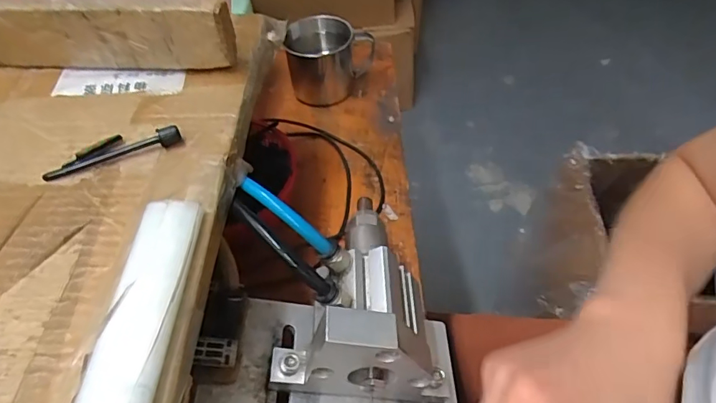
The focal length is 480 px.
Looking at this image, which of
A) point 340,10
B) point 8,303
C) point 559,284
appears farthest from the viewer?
point 340,10

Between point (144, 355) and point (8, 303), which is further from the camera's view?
point (8, 303)

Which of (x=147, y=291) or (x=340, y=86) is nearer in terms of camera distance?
(x=147, y=291)

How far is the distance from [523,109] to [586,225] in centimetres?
122.8

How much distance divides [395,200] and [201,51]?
0.681 ft

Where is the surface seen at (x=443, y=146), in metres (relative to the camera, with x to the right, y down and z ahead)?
(0.279, -0.179, 1.571)

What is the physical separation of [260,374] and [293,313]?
4.5 centimetres

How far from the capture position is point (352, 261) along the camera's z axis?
282mm

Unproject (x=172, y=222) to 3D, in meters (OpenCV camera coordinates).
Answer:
(-0.088, 0.010, 0.226)

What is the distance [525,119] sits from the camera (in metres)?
1.881

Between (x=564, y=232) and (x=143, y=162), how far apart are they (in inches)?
27.63

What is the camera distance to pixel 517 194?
4.606 feet

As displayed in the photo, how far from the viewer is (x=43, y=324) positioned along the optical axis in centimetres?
20.5

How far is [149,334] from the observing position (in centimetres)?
18.8

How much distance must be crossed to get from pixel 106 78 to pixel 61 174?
0.086 m

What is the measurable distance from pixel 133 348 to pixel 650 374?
0.727 ft

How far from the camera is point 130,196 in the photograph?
0.818 feet

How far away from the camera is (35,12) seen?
296mm

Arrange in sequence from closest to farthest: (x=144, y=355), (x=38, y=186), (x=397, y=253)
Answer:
(x=144, y=355)
(x=38, y=186)
(x=397, y=253)

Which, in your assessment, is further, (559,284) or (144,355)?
(559,284)

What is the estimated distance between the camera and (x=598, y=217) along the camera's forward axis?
0.728 meters

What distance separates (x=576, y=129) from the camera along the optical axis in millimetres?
1943

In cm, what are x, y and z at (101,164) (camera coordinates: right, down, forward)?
(-14.3, -2.1, 26.6)
